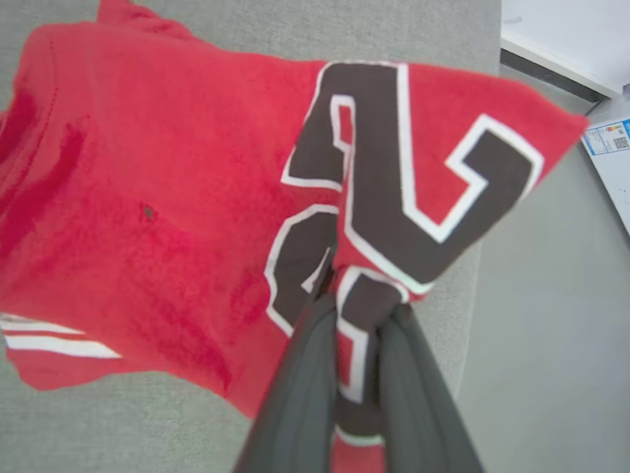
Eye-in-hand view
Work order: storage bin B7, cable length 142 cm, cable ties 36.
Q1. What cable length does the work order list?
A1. 142 cm

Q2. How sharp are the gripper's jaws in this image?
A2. They look blurry.

Q3. Point 629,123 is further than the garment at 130,197 by how much? A rough figure will do.
A3. Approximately 460 mm.

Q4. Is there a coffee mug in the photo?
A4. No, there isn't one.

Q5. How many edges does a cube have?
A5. Twelve edges

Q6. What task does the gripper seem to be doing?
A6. It seems to be picking up or handling a piece of fabric that looks like clothing.

Q7. Which object lies further away from the lens, point 608,205 or point 93,314?
A7. Point 608,205 is deeper.

